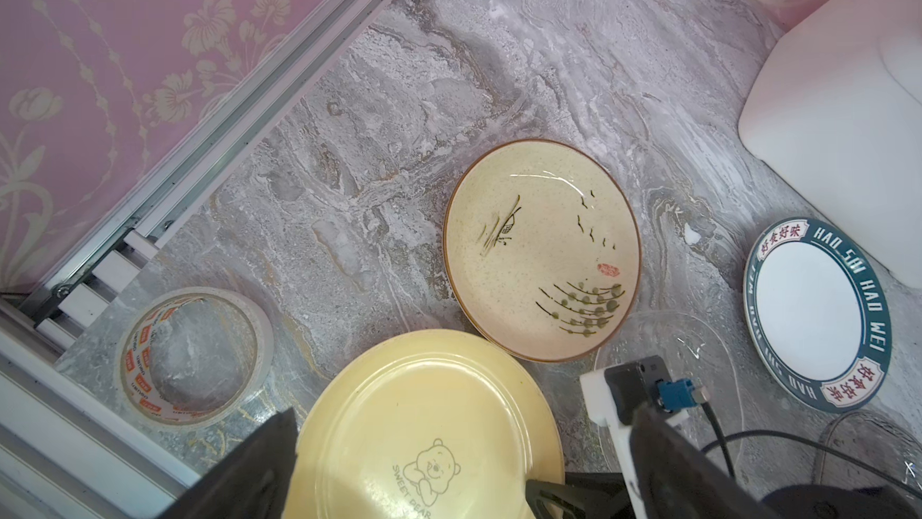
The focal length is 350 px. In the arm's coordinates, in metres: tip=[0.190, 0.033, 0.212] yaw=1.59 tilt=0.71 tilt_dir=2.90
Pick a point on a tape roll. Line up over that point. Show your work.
Tape roll: at (136, 373)
Spot straight below the gripper: (412, 352)
Offset right in the image ≈ -0.184 m
Offset up in the image ≈ -0.009 m
Image right, in the arm's axes = (cos(yaw), sin(yaw)) = (cos(1.59), sin(1.59)) = (-0.019, 1.000)
Image up, in the arm's axes = (-sin(yaw), cos(yaw)) = (-1.000, -0.019)
Move = offset right × image right + offset up × image up = -0.184 × (-0.019, 1.000) + (-0.009) × (-1.000, -0.019) = (0.012, -0.184) m
Goal = tip + move = (0.190, 0.033) + (0.012, -0.184) = (0.202, -0.151) m
Distance to move = √(0.012² + (-0.184)²) = 0.184 m
Lined up to begin with (within 0.02 m)? 0.184 ≥ 0.02, so no
